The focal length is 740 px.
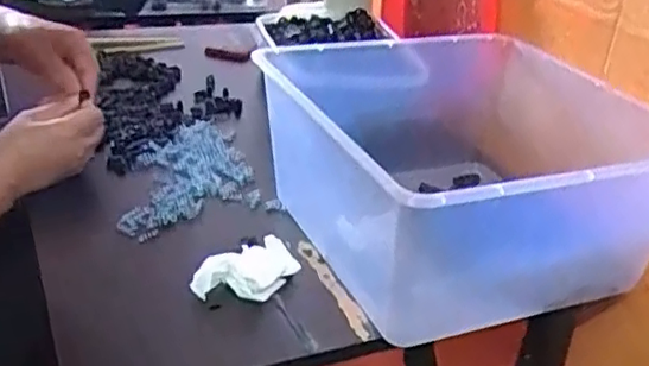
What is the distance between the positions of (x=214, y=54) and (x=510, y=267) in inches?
24.01

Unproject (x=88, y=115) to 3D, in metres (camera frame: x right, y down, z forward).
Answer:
(-0.220, -0.062, 0.693)

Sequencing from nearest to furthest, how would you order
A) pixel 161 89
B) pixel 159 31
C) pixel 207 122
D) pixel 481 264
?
pixel 481 264, pixel 207 122, pixel 161 89, pixel 159 31

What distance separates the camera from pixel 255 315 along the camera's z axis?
1.907ft

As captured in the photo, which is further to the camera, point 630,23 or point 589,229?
point 630,23

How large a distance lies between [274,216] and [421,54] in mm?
222

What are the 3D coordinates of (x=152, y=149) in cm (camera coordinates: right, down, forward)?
(-17.7, -3.5, 76.5)

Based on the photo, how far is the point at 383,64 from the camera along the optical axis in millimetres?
745

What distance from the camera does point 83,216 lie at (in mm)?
732

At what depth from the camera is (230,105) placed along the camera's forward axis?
90.6 centimetres

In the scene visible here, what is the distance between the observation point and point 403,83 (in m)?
0.778

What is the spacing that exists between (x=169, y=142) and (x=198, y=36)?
1.205 ft

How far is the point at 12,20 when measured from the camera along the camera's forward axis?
769 millimetres

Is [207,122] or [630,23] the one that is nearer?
[630,23]

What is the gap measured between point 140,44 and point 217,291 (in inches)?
22.21

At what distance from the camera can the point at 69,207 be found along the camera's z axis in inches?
28.69

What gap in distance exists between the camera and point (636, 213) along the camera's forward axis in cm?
55.9

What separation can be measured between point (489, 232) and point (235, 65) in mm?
585

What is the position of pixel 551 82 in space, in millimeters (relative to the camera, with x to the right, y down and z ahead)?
(236, -104, 769)

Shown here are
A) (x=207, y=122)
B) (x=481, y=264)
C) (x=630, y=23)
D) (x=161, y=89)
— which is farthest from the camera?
(x=161, y=89)

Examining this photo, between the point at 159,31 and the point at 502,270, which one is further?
the point at 159,31

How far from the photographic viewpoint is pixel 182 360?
60.2cm

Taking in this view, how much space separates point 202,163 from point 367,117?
186mm
